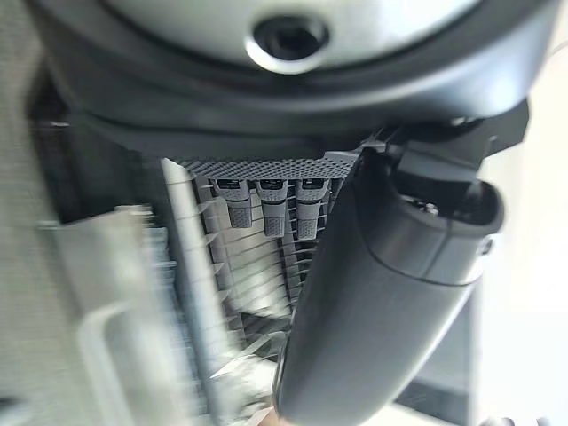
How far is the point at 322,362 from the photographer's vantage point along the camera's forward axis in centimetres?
7.5

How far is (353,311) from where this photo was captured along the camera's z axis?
66 mm

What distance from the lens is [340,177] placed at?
10.7 cm

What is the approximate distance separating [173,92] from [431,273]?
63 millimetres

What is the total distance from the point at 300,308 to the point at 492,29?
0.239ft

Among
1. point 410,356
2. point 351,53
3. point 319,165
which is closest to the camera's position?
point 351,53

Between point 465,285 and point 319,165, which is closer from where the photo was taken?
point 465,285

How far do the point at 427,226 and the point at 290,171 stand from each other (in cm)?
5.8

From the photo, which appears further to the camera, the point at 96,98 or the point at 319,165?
the point at 319,165

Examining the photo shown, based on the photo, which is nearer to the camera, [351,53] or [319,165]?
[351,53]

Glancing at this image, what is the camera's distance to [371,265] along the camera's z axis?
6.0 centimetres

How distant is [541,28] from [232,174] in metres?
0.088

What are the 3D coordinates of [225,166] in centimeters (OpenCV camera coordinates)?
(-2.4, -1.9, 8.9)

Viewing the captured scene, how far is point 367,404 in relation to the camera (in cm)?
8.0

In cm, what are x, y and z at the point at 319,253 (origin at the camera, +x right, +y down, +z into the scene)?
(0.6, 0.8, 7.0)

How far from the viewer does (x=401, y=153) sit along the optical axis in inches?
2.18

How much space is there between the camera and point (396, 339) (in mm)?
67

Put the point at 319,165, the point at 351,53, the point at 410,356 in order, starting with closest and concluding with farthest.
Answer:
the point at 351,53, the point at 410,356, the point at 319,165

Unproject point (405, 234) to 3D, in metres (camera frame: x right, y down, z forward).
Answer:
(0.022, 0.002, 0.055)

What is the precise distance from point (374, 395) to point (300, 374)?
0.022 meters

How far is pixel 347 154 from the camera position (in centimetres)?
7.2

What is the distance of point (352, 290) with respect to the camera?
0.211ft

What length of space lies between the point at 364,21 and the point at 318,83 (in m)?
0.012
